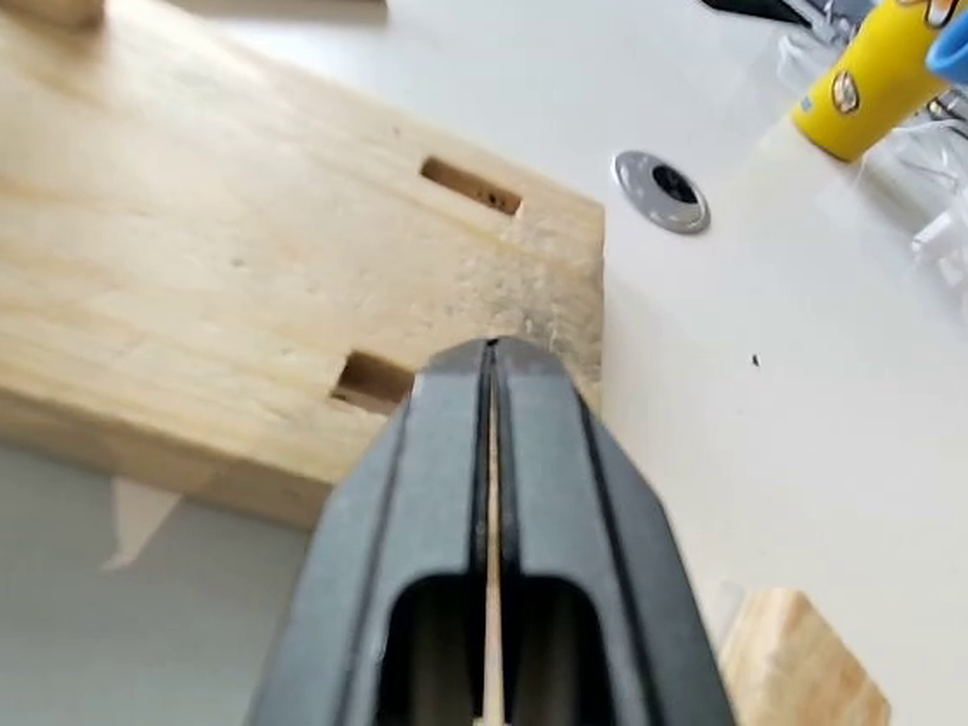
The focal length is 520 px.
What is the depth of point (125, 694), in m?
0.089
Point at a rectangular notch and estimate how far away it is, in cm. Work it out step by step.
Pixel: (438, 171)
Edges: (424, 165), (519, 207)
Span in the image = sqrt((519 - 424)^2 + (207 - 165)^2) = 104 px
Actual span: about 3.3 cm
Depth = focal length * actual span / span in the image = 520 * 3.3 / 104 = 16.5 cm
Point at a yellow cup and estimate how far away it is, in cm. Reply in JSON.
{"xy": [878, 82], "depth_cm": 37.5}
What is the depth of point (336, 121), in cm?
15.7
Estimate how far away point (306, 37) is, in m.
0.218
